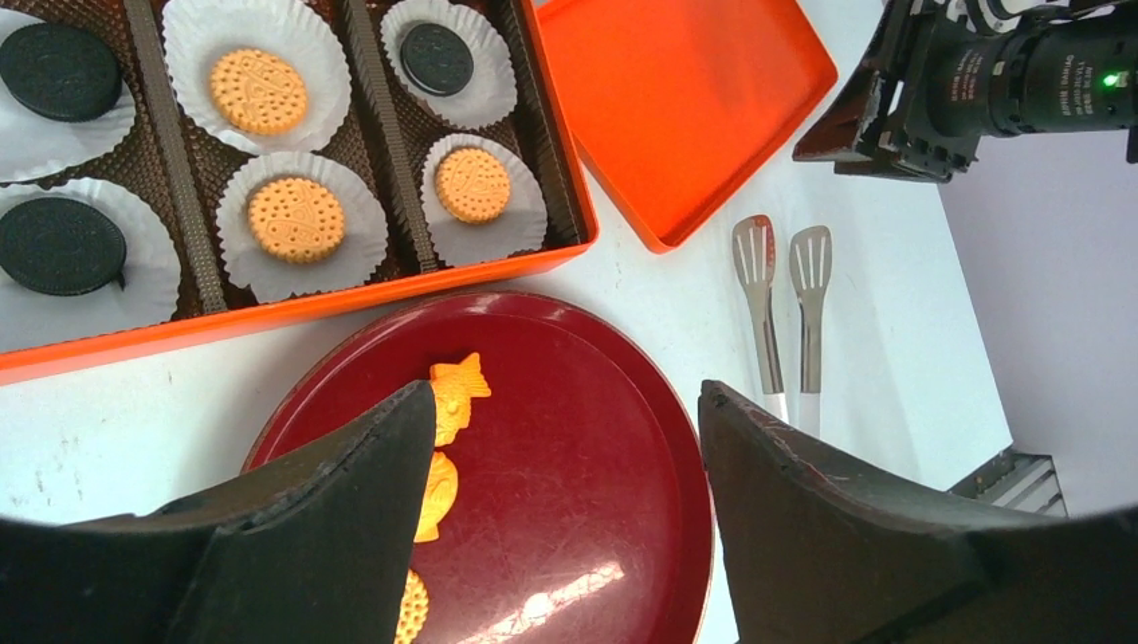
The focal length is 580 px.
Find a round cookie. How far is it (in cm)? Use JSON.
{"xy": [471, 180], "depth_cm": 36.7}
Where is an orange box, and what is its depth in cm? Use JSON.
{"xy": [34, 362], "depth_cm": 22.8}
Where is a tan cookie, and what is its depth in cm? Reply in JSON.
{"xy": [258, 93], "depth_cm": 31.5}
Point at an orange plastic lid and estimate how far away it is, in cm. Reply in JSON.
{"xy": [693, 79], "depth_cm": 50.3}
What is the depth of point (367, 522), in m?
0.10
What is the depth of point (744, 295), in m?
0.49
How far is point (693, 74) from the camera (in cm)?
50.3
